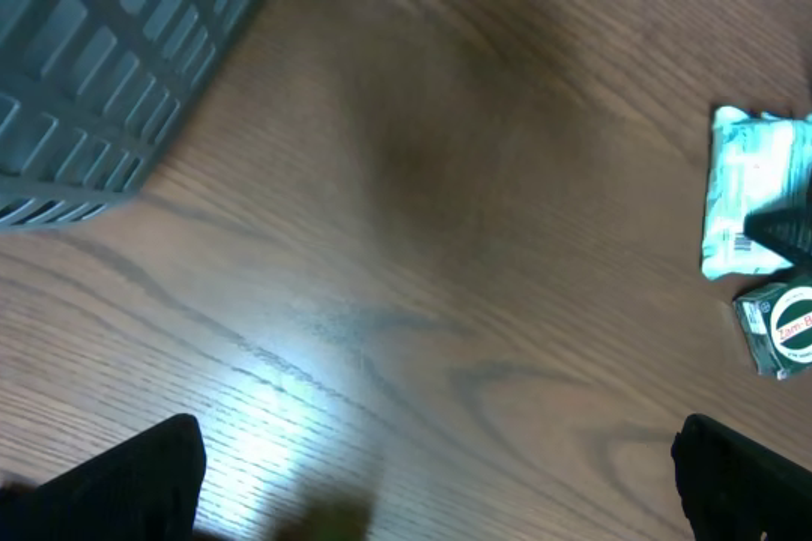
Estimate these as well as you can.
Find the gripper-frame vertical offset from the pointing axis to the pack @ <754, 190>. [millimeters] Down by 30 mm
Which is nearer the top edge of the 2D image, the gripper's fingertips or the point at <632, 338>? The point at <632, 338>
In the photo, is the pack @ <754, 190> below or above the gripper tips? Above
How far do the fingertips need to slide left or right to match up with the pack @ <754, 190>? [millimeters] Right by 233 mm
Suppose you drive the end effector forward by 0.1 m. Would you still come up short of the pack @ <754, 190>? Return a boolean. True
